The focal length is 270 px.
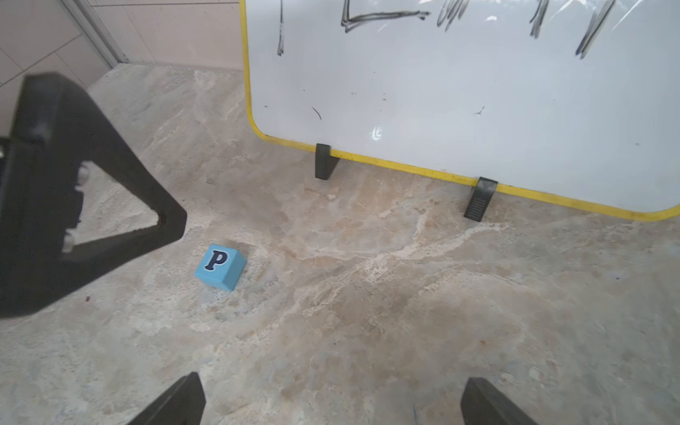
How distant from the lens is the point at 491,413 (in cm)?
7.7

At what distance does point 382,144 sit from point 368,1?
0.096 meters

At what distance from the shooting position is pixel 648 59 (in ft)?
0.542

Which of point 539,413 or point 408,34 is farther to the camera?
point 408,34

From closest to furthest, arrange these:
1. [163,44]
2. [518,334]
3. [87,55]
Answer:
[518,334] < [163,44] < [87,55]

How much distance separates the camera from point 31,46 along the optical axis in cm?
47.7

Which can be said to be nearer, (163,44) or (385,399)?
(385,399)

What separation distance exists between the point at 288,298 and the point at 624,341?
8.76 inches

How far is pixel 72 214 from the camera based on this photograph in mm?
86

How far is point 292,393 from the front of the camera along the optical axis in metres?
0.177

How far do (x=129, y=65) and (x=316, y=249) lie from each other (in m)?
0.564

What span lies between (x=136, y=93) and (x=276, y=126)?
1.125 feet

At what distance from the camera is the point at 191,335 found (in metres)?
0.210

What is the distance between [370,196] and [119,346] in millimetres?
245

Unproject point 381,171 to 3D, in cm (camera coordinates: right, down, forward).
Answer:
(4.0, -3.7, 27.7)

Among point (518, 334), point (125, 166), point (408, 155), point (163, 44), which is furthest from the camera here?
point (163, 44)

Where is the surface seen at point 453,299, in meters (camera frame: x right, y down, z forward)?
(0.082, 0.059, 0.197)

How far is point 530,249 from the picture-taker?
0.210m

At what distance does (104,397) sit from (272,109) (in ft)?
0.867

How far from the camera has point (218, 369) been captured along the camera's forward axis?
193 millimetres

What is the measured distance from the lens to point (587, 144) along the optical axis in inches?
7.39

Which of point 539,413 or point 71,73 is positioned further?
point 71,73

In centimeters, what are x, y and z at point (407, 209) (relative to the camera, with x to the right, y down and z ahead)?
(6.0, -0.2, 24.7)
